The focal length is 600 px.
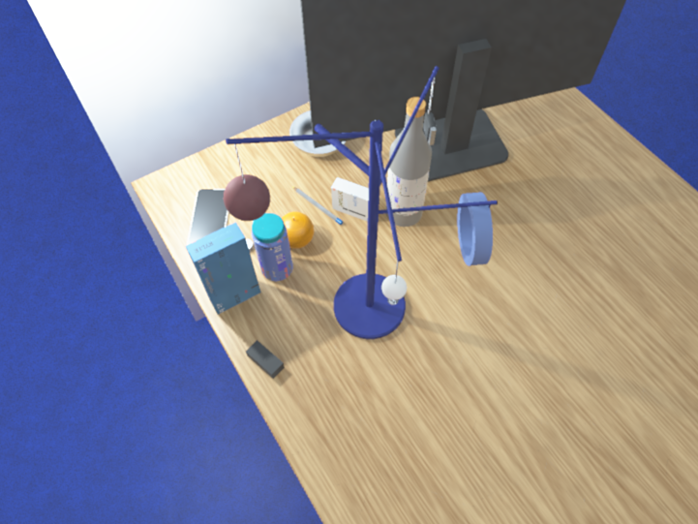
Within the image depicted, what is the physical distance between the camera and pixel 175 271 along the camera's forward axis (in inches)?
73.57

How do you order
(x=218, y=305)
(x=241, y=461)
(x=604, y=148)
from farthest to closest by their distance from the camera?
(x=241, y=461), (x=604, y=148), (x=218, y=305)

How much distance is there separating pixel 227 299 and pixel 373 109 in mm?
460

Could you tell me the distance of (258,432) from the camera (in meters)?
1.944

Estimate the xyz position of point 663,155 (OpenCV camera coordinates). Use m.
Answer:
(1.317, -0.446, 2.530)

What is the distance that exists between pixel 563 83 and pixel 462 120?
24.3 cm

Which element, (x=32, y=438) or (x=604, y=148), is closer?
(x=604, y=148)

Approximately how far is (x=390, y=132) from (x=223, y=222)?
16.99 inches

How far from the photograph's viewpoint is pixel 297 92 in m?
1.584

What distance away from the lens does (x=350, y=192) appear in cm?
118.8

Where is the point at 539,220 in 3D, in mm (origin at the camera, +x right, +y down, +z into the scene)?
(390, -85, 1237)

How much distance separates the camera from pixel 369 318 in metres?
1.110

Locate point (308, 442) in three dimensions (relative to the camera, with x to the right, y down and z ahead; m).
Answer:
(-0.068, 0.301, 1.007)

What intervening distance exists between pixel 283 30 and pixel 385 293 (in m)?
0.930

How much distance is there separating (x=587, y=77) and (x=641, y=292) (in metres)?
0.474

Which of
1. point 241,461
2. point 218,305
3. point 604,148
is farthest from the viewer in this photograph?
point 241,461

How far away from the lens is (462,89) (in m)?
1.164

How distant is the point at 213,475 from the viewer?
6.156 ft

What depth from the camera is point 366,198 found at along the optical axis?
3.872 feet

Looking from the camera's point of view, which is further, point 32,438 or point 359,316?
point 32,438

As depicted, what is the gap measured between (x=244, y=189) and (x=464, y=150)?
739 mm

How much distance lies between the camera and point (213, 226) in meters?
1.227
